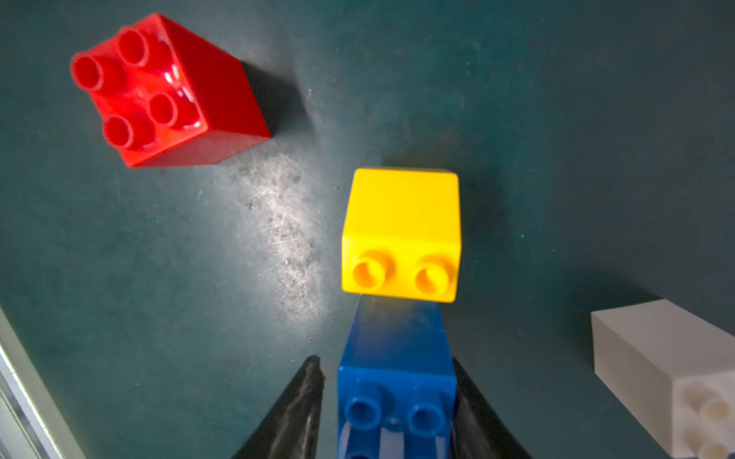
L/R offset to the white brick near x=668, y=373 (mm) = right: 98
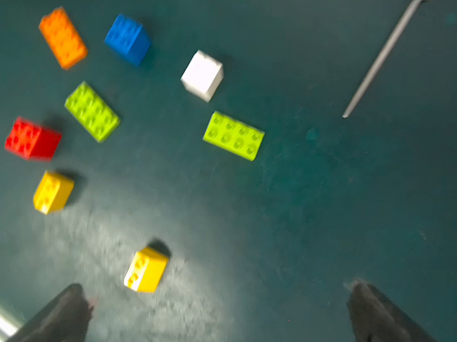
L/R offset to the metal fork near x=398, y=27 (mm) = right: 226
